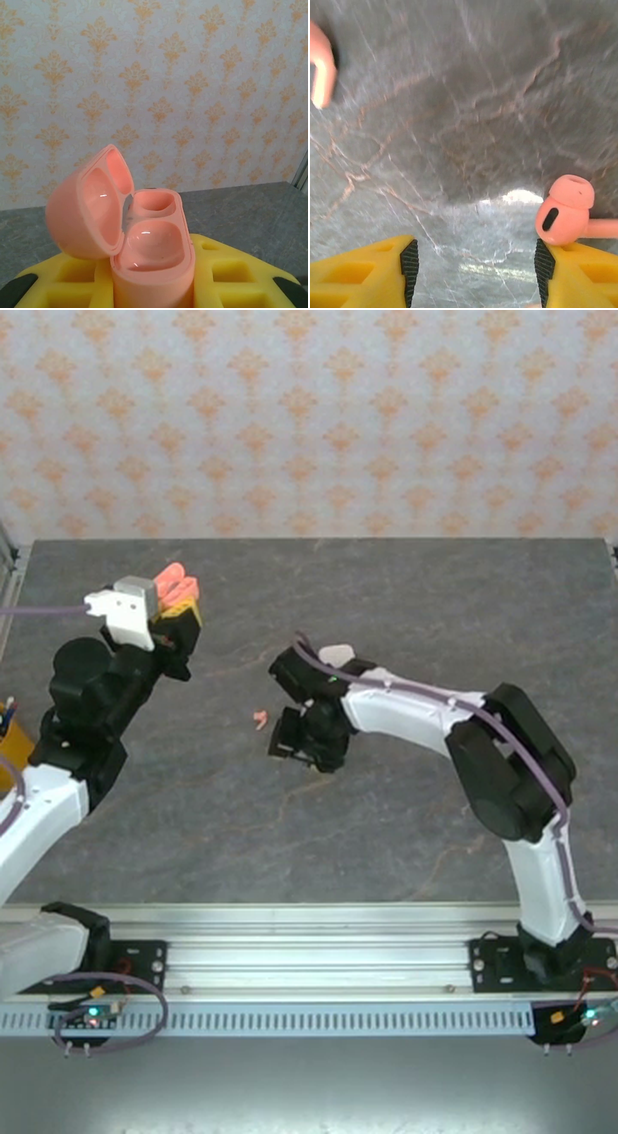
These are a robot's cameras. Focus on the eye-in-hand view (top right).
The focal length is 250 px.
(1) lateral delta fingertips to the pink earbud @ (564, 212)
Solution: 2.7 centimeters right
